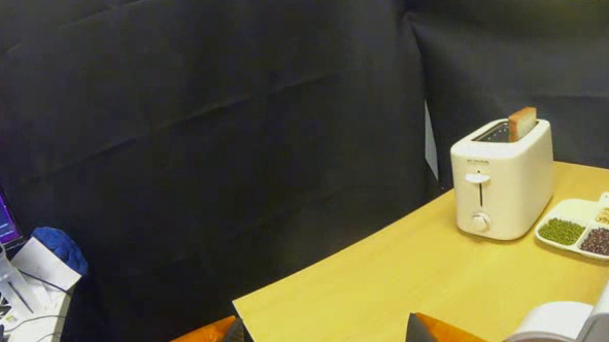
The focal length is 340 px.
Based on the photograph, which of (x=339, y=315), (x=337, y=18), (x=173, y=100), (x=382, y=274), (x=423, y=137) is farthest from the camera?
(x=423, y=137)

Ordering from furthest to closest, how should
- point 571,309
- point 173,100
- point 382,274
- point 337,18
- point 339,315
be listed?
point 337,18 → point 173,100 → point 382,274 → point 339,315 → point 571,309

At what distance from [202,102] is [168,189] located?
0.779 feet

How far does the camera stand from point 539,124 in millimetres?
471

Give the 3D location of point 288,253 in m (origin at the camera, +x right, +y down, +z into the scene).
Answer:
(-0.046, 0.254, 0.878)

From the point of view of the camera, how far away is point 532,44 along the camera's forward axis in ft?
2.106

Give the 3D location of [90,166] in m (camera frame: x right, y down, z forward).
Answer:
(-0.480, -0.019, 0.647)

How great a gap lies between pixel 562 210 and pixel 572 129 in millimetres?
341

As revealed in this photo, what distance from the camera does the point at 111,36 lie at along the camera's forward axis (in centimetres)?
61.2

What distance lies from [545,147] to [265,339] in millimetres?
545

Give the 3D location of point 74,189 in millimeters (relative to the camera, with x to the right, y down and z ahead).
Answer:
(-523, 37, 637)

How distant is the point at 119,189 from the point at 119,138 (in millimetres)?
129

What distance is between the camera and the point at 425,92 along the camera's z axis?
1030 mm

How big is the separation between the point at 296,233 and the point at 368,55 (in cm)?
59.6

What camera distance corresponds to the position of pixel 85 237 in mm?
661

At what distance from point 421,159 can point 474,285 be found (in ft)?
2.289

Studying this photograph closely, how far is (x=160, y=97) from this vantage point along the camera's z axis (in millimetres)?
689

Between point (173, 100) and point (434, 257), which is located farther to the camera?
point (173, 100)

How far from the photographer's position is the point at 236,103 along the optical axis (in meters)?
0.763

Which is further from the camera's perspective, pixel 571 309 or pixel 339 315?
pixel 339 315

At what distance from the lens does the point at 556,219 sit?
0.426 metres

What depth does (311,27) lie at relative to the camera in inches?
31.69

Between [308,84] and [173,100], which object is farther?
[308,84]
